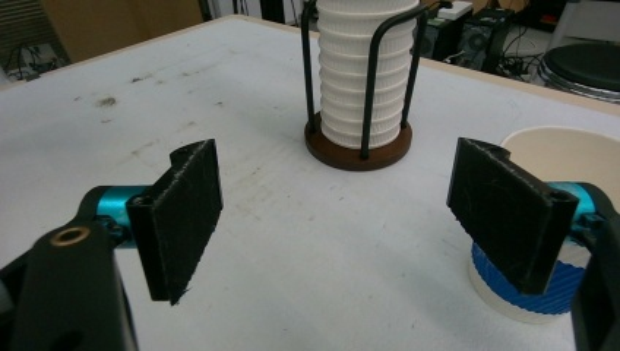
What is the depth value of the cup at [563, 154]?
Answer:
17.0 cm
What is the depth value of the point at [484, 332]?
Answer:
18.0 cm
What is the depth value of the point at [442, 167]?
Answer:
28.7 cm
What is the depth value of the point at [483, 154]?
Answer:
9.0 cm
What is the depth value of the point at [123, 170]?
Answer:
30.9 cm
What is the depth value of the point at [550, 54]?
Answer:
96.5 cm
